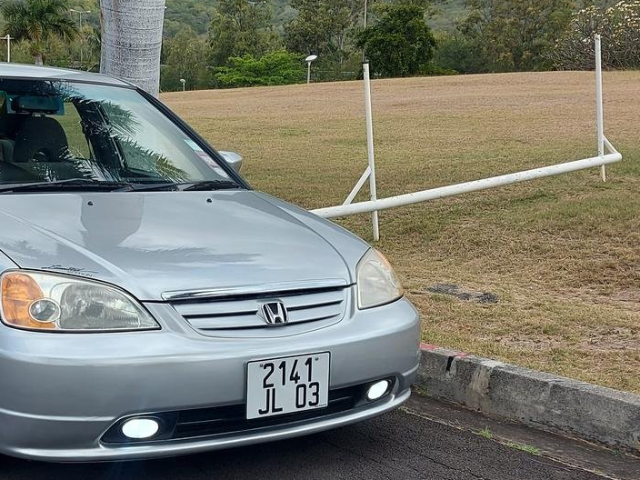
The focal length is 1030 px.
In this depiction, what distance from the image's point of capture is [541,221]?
8916 mm

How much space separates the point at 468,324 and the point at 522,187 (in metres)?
4.80

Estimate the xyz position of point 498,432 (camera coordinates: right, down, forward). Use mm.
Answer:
(750, 819, 4514)

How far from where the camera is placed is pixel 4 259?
3.42 m

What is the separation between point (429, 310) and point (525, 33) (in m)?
79.3

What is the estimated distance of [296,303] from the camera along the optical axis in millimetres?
3618

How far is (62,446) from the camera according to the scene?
330 cm

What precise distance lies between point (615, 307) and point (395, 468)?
307 centimetres

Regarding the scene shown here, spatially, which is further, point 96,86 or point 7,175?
point 96,86

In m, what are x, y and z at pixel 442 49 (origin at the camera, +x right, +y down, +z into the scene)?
(9.22, -14.62, 82.14)

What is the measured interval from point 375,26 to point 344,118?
48.0 m

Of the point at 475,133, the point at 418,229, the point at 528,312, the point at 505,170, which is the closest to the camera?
the point at 528,312

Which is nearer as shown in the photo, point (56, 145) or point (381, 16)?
point (56, 145)

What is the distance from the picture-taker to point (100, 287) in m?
3.36

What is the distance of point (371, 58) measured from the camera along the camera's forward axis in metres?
68.6

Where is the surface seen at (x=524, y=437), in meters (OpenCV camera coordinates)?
(0.84, 0.83, 4.46)

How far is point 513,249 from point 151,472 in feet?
16.7

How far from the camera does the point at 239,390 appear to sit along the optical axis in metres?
3.38

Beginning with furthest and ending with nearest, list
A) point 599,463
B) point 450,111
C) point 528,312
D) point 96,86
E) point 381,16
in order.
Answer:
1. point 381,16
2. point 450,111
3. point 528,312
4. point 96,86
5. point 599,463

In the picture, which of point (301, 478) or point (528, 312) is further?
point (528, 312)

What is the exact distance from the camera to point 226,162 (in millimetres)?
5082

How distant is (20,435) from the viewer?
10.8 ft

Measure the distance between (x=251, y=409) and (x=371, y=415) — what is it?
0.59 meters
